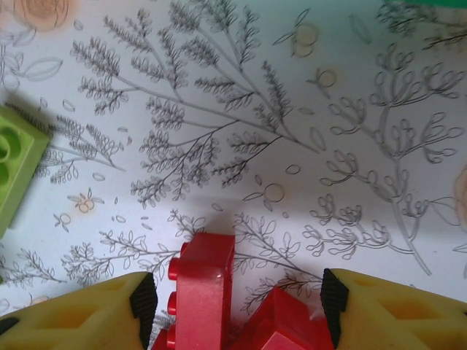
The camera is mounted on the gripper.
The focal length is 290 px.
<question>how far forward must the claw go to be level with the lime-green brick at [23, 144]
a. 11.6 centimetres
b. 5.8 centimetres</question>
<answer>b</answer>
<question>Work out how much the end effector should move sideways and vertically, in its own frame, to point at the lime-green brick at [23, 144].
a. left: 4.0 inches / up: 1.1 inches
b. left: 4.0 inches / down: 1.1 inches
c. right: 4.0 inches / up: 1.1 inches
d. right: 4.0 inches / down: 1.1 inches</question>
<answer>a</answer>
